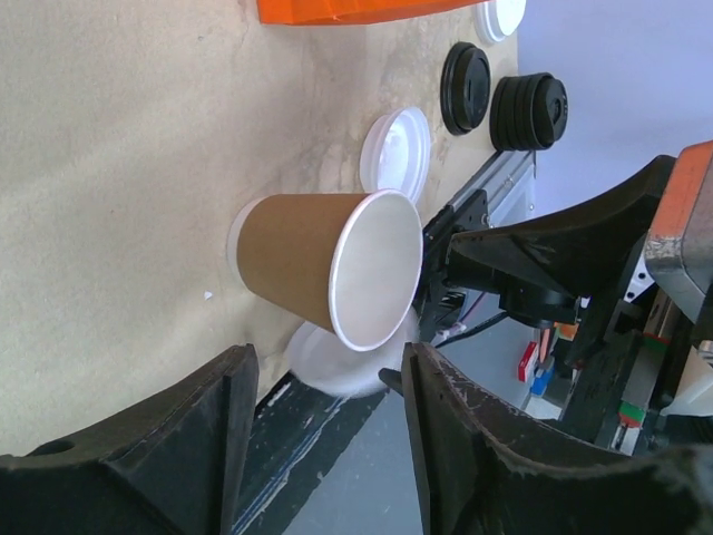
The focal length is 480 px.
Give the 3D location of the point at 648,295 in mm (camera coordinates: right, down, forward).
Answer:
(120, 12, 195)

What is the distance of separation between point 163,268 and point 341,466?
26.3 cm

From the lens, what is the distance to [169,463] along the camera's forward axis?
0.079m

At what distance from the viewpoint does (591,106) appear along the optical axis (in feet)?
2.073

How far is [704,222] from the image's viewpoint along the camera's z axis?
10.7cm

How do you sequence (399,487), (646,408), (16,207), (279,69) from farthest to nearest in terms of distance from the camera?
(399,487), (279,69), (16,207), (646,408)

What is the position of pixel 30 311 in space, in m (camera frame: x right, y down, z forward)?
(-0.141, 0.019, 0.205)

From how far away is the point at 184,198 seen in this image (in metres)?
0.257

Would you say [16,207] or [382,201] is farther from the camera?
[382,201]

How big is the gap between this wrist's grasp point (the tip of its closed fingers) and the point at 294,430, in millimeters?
246

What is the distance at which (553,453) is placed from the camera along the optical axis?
66 mm

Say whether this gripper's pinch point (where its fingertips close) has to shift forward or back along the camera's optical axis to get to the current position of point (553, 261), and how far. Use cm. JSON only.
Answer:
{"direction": "forward", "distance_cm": 8.8}

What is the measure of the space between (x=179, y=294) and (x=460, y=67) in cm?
34.8

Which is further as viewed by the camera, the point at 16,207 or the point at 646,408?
the point at 16,207

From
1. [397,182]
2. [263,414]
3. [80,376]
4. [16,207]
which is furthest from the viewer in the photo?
[397,182]

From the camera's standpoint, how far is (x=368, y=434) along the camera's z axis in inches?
17.95

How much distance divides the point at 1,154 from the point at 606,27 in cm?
63.3

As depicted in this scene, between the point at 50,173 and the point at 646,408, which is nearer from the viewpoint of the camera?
the point at 646,408

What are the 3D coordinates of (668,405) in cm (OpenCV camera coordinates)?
(9.8, 4.3, 14.8)

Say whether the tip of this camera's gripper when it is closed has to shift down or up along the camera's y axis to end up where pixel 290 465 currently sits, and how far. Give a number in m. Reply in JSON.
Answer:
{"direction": "down", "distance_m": 0.126}

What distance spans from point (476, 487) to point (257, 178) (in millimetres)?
255

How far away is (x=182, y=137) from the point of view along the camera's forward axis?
0.249 meters

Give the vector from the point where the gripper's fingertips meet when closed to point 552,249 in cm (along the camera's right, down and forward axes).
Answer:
(10.1, -3.5, 8.0)

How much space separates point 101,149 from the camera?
217mm

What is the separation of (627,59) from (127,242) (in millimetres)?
608

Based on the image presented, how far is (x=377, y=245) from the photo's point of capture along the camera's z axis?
0.985 feet

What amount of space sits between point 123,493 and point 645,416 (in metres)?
0.147
